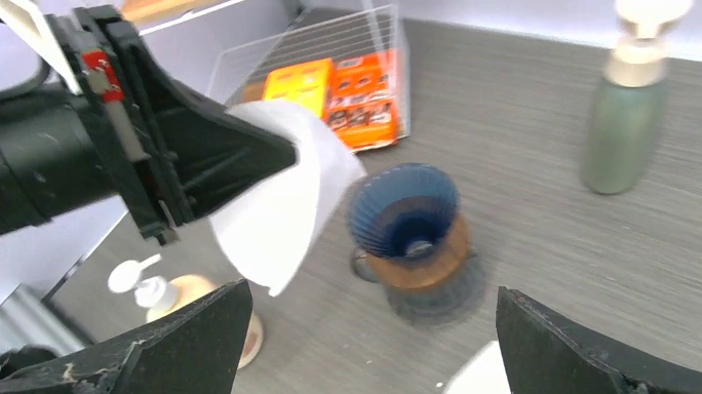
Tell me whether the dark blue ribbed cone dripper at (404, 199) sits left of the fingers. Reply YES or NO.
NO.
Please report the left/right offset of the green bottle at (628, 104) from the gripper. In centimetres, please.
right: 22.7
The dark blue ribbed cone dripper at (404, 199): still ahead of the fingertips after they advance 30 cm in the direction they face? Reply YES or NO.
NO.
